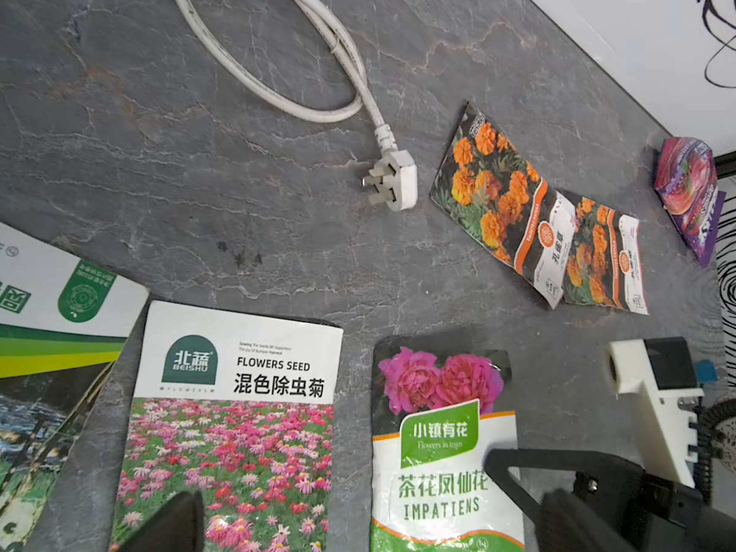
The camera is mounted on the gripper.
Query: When shrinking the frame from the left edge only, which survives the crop longest, the pink-field packet @ [232, 417] or the leafy packet @ [447, 523]?
Result: the leafy packet
Query: If the image were wrongly displayed as its mirror image, which way would one look from the pink-field packet @ [232, 417] to find the leafy packet @ [447, 523], left or right?
Result: left
